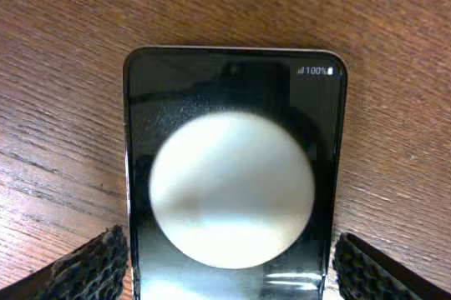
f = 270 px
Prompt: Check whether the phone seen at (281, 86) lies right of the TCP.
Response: Yes

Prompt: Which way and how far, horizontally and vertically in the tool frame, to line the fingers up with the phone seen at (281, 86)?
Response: 1.6 cm right, then 5.2 cm up

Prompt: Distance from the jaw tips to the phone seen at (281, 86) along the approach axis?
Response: 2.0 cm

